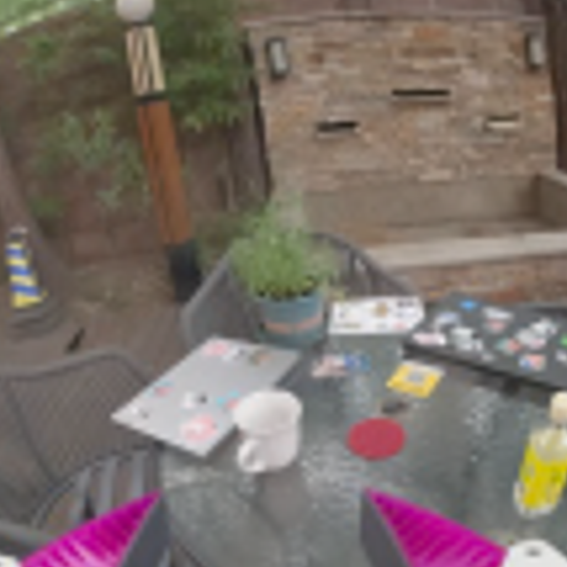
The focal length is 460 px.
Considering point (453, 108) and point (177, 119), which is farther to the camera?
point (453, 108)

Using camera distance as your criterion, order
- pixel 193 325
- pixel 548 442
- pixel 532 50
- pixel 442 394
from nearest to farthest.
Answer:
1. pixel 548 442
2. pixel 442 394
3. pixel 193 325
4. pixel 532 50

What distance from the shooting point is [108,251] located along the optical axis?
3.488 metres

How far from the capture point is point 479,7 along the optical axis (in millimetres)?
3190

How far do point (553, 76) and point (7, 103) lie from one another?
181.04 inches

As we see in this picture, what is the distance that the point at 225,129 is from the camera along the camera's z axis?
338.6cm

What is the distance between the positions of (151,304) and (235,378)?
260.5cm

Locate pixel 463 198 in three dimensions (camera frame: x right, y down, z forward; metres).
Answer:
(1.550, -0.745, 3.738)

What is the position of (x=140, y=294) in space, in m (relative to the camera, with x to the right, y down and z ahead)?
(-1.103, 0.072, 3.466)

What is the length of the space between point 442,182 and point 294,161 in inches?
49.48

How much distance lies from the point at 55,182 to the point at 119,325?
4.185 ft

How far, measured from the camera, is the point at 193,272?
3046 mm

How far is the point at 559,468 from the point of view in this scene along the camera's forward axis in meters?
0.442

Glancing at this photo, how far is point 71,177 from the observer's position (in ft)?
10.585

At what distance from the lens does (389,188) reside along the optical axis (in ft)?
12.110

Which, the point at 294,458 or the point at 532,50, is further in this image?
the point at 532,50

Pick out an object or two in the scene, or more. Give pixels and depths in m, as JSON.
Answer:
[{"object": "grey chair", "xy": [18, 431], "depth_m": 1.017}, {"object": "yellow bottle", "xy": [548, 458], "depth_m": 0.447}, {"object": "round table", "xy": [347, 521], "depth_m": 0.532}, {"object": "white cup", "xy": [272, 431], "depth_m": 0.604}]

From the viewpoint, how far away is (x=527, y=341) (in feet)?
2.662
